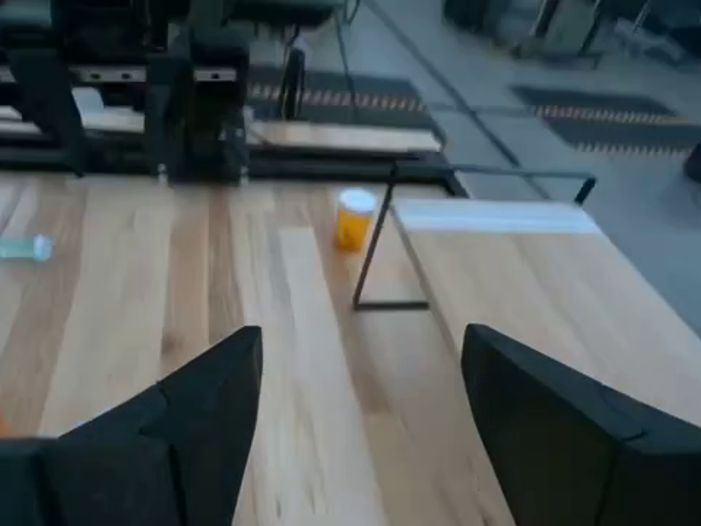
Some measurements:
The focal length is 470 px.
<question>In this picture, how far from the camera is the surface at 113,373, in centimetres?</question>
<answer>40.0 cm or so.</answer>
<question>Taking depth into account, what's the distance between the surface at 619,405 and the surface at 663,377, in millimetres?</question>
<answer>About 312 mm, straight-line.</answer>
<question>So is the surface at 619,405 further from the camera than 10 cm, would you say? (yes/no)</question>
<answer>No.</answer>
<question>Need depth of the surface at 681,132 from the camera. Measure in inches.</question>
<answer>Estimated at 151.7 in.</answer>
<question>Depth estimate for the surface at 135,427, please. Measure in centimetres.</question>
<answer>5.9 cm or so.</answer>
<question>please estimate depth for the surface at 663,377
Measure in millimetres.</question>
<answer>Its depth is about 325 mm.</answer>
